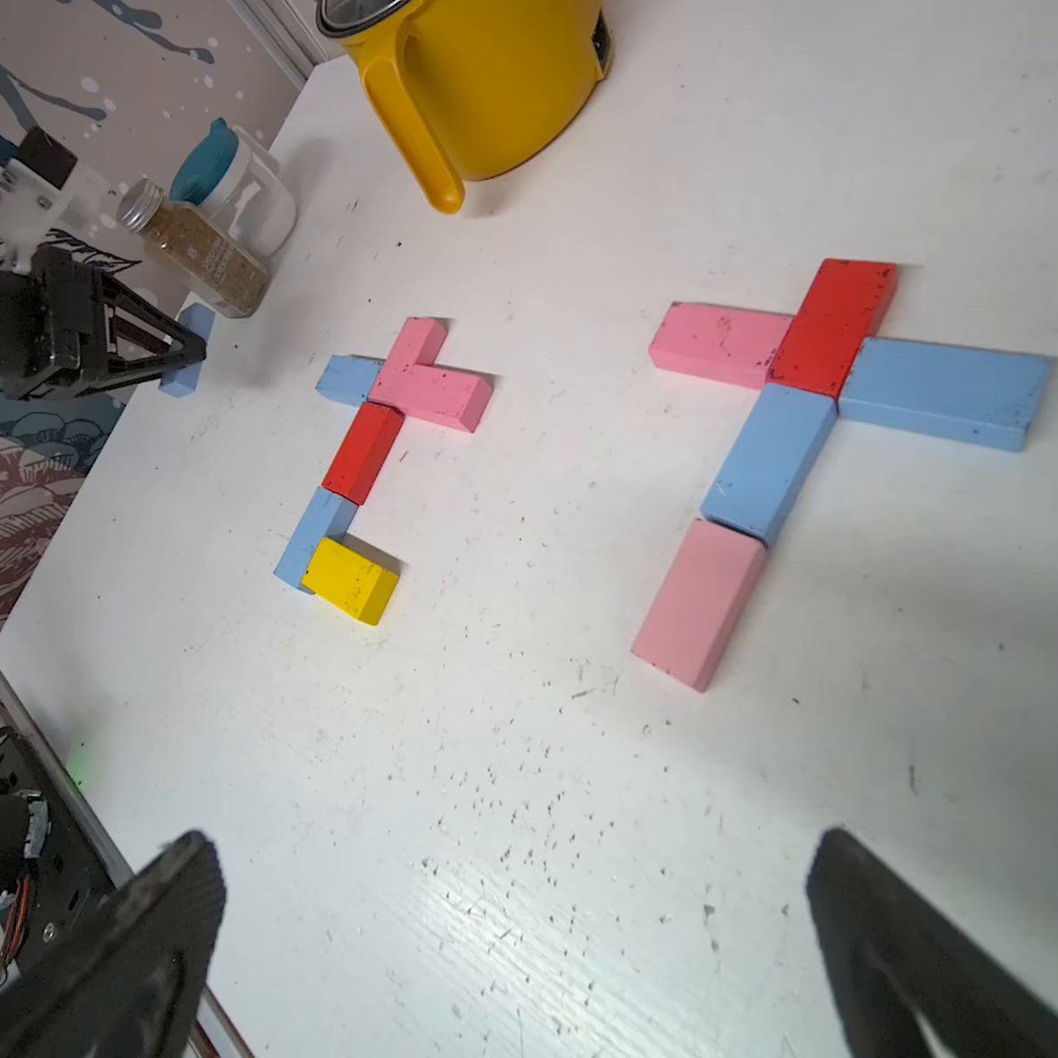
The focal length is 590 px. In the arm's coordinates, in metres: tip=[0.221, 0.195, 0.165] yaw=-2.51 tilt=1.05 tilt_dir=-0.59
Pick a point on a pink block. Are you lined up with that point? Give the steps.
Pink block: pixel (715, 567)
Spot straight below the gripper: (734, 865)
Offset right in the image ≈ 0.012 m (measured in the arm's xy plane; from this camera angle, the point appears left of the landing spot)
Offset up in the image ≈ 0.098 m
Image right, in the arm's axes = (cos(yaw), sin(yaw)) = (cos(-2.51), sin(-2.51)) = (-0.807, -0.590)
Image up, in the arm's axes = (-sin(yaw), cos(yaw)) = (0.590, -0.807)
Move = offset right * image right + offset up * image up = 0.012 * (-0.807, -0.590) + 0.098 * (0.590, -0.807) = (0.048, -0.086) m
Goal = tip + move = (0.221, 0.195) + (0.048, -0.086) = (0.269, 0.109) m
Length of the move = sqrt(0.048^2 + (-0.086)^2) = 0.098 m
Lined up (within 0.02 m)? 0.098 >= 0.02, so no
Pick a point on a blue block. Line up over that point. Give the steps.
Blue block: pixel (944, 391)
Spot straight below the gripper: (734, 865)
Offset right in the image ≈ 0.102 m
Offset up in the image ≈ 0.145 m
Image right, in the arm's axes = (cos(yaw), sin(yaw)) = (cos(-2.51), sin(-2.51)) = (-0.807, -0.590)
Image up, in the arm's axes = (-sin(yaw), cos(yaw)) = (0.590, -0.807)
Move = offset right * image right + offset up * image up = 0.102 * (-0.807, -0.590) + 0.145 * (0.590, -0.807) = (0.003, -0.177) m
Goal = tip + move = (0.221, 0.195) + (0.003, -0.177) = (0.224, 0.018) m
Length of the move = sqrt(0.003^2 + (-0.177)^2) = 0.177 m
Already lined up (within 0.02 m)? 0.177 >= 0.02, so no
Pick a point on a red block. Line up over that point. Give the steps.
Red block: pixel (850, 295)
Spot straight below the gripper: (734, 865)
Offset right in the image ≈ 0.083 m
Offset up in the image ≈ 0.198 m
Image right, in the arm's axes = (cos(yaw), sin(yaw)) = (cos(-2.51), sin(-2.51)) = (-0.807, -0.590)
Image up, in the arm's axes = (-sin(yaw), cos(yaw)) = (0.590, -0.807)
Move = offset right * image right + offset up * image up = 0.083 * (-0.807, -0.590) + 0.198 * (0.590, -0.807) = (0.050, -0.209) m
Goal = tip + move = (0.221, 0.195) + (0.050, -0.209) = (0.271, -0.014) m
Length of the move = sqrt(0.050^2 + (-0.209)^2) = 0.215 m
Already lined up (within 0.02 m)? 0.215 >= 0.02, so no
